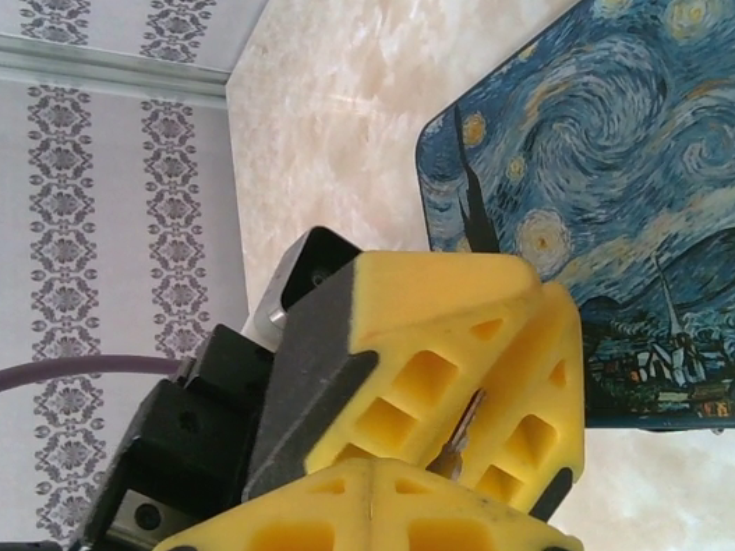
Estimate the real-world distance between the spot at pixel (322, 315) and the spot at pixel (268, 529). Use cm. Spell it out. six centimetres
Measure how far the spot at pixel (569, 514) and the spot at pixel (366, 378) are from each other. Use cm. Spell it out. twenty-two centimetres
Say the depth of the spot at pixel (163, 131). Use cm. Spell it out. seventy-six centimetres
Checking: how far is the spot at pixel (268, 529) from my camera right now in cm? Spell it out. seven centimetres
